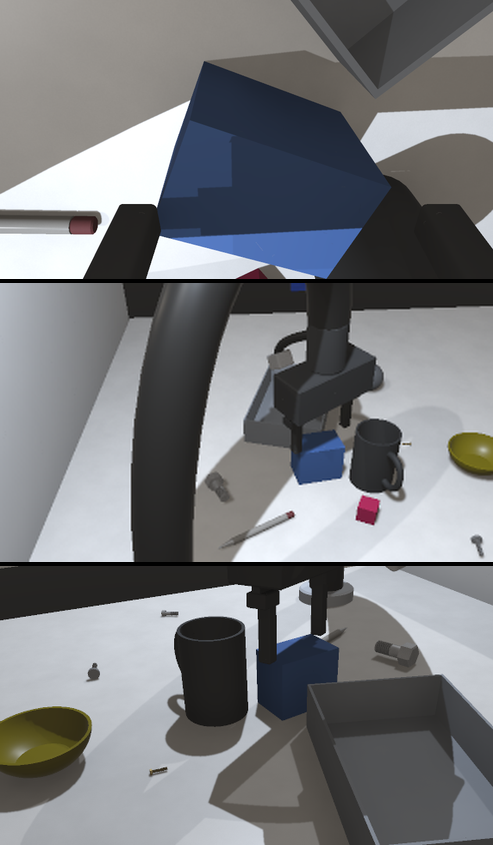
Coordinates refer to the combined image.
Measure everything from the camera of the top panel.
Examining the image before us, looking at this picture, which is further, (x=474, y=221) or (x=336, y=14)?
(x=474, y=221)

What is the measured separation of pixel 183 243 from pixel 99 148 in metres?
0.076

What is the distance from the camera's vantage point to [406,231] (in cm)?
15.4

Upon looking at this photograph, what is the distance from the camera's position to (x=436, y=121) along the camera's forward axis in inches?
7.11

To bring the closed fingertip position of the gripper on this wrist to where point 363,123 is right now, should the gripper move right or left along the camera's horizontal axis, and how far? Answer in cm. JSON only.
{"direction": "right", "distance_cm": 4.6}

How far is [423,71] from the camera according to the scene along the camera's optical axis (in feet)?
0.549

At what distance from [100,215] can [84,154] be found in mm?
41

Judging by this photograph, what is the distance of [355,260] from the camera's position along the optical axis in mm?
150

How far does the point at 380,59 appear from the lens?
0.132 meters

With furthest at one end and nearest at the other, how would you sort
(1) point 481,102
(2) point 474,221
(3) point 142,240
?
1. (2) point 474,221
2. (1) point 481,102
3. (3) point 142,240

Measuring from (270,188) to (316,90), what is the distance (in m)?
0.070

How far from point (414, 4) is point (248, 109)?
80 millimetres

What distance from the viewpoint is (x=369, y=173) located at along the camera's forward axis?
12.3cm

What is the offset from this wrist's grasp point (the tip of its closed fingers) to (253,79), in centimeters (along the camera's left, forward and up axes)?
(1.0, 4.7, 5.4)

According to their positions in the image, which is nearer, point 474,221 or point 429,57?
point 429,57

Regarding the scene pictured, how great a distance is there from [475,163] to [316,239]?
0.121 m

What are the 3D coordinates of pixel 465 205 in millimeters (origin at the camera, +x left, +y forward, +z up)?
(-129, 208, -39)

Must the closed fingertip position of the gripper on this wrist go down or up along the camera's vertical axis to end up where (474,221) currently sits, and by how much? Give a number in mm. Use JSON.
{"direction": "down", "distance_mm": 23}

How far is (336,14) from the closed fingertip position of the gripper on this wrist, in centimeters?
8.9

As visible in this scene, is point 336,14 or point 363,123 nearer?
point 336,14

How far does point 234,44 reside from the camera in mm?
158

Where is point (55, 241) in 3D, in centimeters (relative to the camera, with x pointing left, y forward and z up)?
(11.3, 20.9, -6.1)

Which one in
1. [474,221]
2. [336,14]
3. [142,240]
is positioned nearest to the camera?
[142,240]

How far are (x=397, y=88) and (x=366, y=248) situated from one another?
0.253 feet

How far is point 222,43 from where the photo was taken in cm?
15.8

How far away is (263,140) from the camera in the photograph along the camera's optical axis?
113 millimetres

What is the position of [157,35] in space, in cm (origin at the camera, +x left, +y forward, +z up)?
(3.9, 15.5, 4.6)
